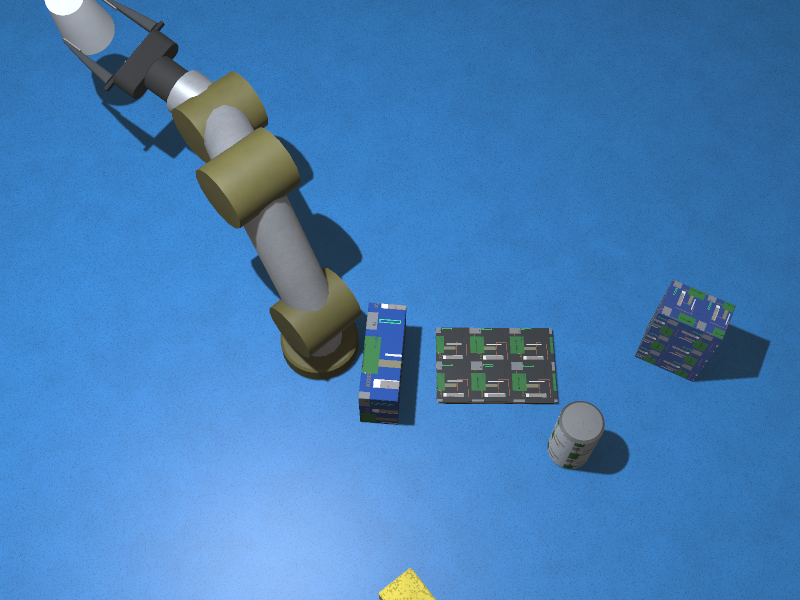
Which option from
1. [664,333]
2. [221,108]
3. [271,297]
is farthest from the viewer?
[271,297]

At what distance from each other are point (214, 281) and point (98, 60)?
55.8 centimetres

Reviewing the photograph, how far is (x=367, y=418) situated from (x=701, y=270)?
0.631m

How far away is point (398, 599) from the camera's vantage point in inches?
52.11

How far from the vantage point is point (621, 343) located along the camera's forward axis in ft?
5.075

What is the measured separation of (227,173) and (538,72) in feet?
2.693

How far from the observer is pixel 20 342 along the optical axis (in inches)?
60.61

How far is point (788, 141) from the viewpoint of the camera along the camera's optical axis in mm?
1744

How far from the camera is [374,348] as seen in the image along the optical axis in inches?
56.27

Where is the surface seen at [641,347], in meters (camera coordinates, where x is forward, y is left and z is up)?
(1.502, -0.385, -0.076)

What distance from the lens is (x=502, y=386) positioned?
1.499 m

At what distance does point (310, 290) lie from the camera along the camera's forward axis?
53.85 inches

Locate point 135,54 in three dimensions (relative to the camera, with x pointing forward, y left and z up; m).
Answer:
(1.390, 0.390, 0.362)

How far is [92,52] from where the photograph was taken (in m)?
1.460

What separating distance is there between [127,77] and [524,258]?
2.319 feet

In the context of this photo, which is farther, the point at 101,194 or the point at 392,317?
the point at 101,194

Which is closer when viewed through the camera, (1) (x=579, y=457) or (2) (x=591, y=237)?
(1) (x=579, y=457)
